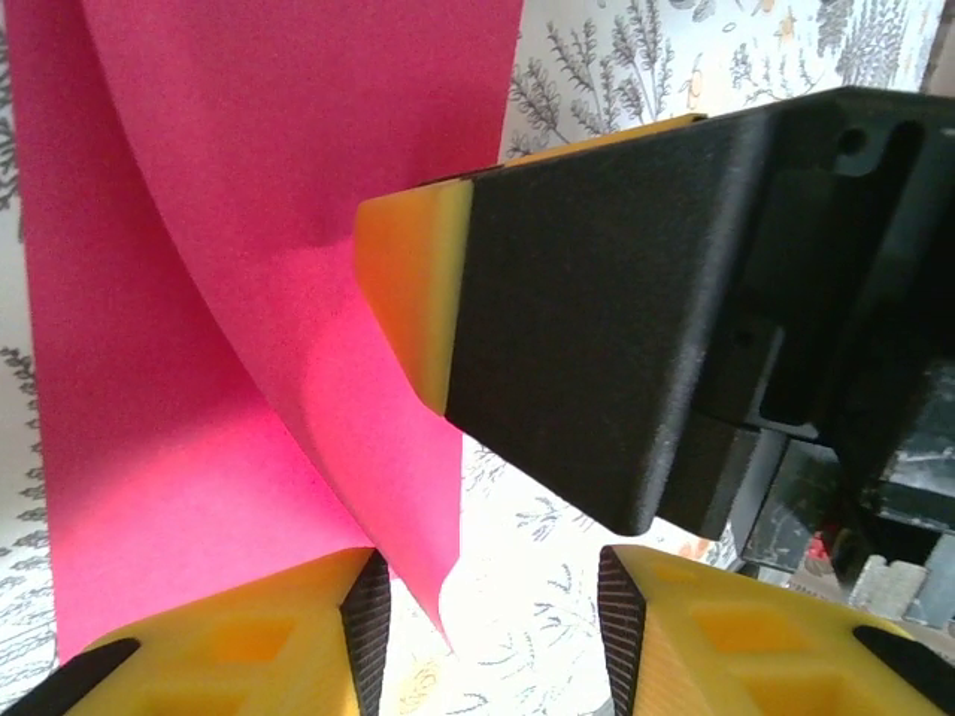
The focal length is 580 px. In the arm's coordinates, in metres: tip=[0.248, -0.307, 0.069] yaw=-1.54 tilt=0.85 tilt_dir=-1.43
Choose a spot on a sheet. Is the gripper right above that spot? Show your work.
Sheet: at (181, 373)
Going straight down, the gripper lands at: (307, 459)
Offset right in the picture ≈ -0.022 m
Offset up in the picture ≈ 0.028 m
Picture right, in the arm's axes = (cos(yaw), sin(yaw)) = (cos(-1.54), sin(-1.54)) = (0.031, -1.000)
Picture up, in the arm's axes = (-sin(yaw), cos(yaw)) = (1.000, 0.031)
Move = offset right × picture right + offset up × picture up = -0.022 × (0.031, -1.000) + 0.028 × (1.000, 0.031) = (0.027, 0.023) m
New position = tip + move = (0.248, -0.307) + (0.027, 0.023) = (0.275, -0.284) m
Length of the move = √(0.027² + 0.023²) = 0.035 m
Lined up (within 0.02 m)? 0.035 ≥ 0.02, so no
